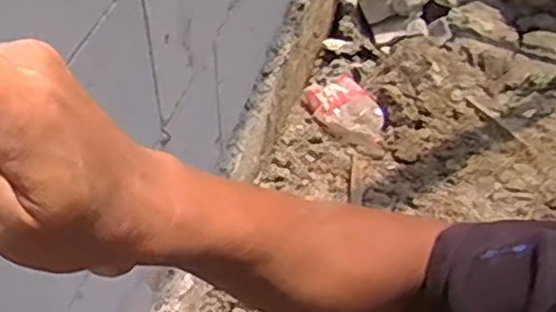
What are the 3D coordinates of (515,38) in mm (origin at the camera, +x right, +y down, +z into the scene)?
(467, -231, 1430)

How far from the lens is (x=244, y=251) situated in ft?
1.150

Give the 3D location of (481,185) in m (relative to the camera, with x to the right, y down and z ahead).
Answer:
(0.338, 0.049, 1.212)

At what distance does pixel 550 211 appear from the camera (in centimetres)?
117.4

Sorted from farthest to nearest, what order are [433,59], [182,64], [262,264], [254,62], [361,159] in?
[433,59] → [361,159] → [254,62] → [182,64] → [262,264]

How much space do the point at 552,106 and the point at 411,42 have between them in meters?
0.288

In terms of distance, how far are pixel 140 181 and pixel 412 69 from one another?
1114 millimetres

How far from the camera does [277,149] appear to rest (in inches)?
49.80

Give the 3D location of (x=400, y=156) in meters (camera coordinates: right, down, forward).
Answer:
(0.211, 0.002, 1.252)

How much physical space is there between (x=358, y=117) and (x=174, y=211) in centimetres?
102.8

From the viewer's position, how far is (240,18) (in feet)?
3.529

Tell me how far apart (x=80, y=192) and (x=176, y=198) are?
6.4 centimetres

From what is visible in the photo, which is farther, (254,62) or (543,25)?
(543,25)

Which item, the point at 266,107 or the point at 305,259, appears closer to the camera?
the point at 305,259

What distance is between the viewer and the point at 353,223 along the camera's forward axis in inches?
16.33

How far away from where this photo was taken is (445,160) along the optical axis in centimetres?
124.2

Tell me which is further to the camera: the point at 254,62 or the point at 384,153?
the point at 384,153

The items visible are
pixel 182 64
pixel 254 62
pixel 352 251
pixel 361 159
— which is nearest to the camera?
pixel 352 251

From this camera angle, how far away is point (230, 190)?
364mm

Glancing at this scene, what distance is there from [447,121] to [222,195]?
1005 mm

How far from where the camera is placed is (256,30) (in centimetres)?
112.0

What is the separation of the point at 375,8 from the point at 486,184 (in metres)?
0.472

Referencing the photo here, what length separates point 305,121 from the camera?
134.4 centimetres
